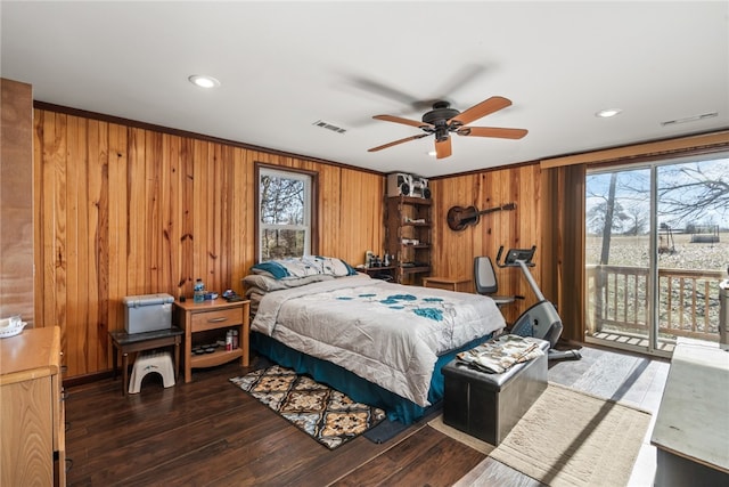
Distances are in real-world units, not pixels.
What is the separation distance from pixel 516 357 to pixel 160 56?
3.04 metres

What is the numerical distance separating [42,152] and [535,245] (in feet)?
17.5

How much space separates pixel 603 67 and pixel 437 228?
3749 millimetres

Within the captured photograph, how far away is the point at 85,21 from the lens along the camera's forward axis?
1.69 m

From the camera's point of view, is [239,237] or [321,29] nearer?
[321,29]

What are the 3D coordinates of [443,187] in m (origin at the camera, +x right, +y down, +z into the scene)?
(1.33, -0.94, 5.63)

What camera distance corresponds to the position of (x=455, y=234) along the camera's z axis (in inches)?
215

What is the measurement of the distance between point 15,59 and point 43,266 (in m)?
1.54

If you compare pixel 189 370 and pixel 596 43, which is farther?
pixel 189 370

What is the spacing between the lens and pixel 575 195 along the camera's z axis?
4.18 m

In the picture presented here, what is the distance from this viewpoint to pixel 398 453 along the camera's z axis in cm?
202

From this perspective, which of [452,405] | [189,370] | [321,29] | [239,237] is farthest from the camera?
[239,237]

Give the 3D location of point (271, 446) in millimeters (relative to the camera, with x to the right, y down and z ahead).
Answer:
(-578, 1262, 2088)

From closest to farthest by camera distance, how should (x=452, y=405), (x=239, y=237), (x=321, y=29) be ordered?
(x=321, y=29), (x=452, y=405), (x=239, y=237)

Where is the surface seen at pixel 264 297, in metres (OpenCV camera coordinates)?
(-1.03, 0.55, 3.47)

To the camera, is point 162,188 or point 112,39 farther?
point 162,188

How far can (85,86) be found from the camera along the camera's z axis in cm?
241

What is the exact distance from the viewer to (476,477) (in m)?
1.82

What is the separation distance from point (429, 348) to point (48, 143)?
344 centimetres

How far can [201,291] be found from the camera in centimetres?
329

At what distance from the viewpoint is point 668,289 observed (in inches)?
152

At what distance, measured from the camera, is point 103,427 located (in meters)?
2.27

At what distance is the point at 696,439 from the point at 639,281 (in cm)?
353
